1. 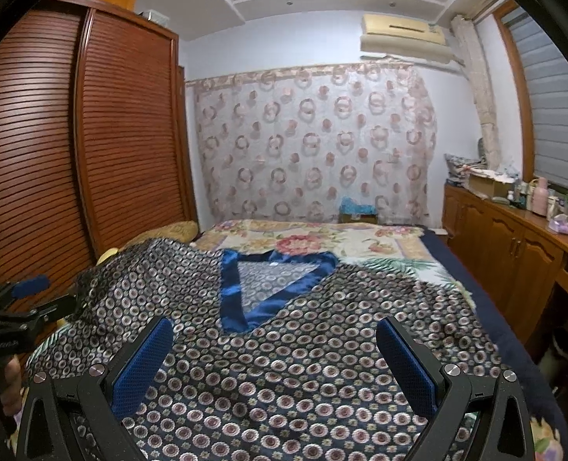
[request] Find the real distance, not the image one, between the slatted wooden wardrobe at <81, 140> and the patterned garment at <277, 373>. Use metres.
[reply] 0.975 m
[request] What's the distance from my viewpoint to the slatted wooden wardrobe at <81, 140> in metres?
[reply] 0.642 m
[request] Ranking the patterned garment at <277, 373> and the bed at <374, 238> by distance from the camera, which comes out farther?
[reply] the bed
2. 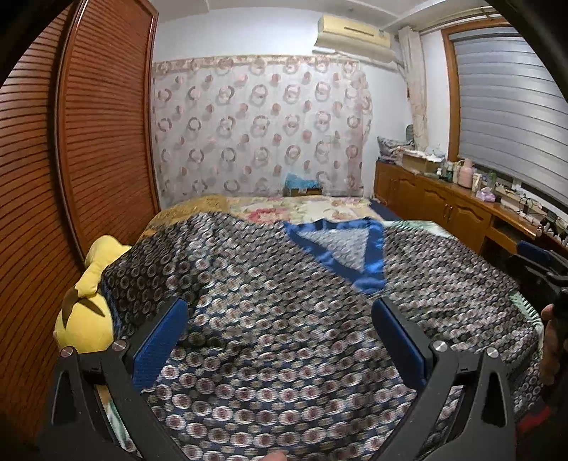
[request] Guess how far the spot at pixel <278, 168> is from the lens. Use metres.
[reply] 2.086 m
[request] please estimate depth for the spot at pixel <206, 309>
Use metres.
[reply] 0.211 m
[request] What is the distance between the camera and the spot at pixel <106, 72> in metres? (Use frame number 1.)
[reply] 0.694 m
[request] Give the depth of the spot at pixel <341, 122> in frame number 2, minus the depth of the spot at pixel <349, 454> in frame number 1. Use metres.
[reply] 1.780 m
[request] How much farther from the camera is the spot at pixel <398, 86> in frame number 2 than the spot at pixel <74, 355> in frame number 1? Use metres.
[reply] 1.506 m
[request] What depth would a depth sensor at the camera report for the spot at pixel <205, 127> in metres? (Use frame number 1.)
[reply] 2.216 m
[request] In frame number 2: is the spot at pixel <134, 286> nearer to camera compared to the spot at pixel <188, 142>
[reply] yep
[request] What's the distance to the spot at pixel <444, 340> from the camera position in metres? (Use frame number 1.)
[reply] 0.244 m
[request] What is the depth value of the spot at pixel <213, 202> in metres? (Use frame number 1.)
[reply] 2.434 m
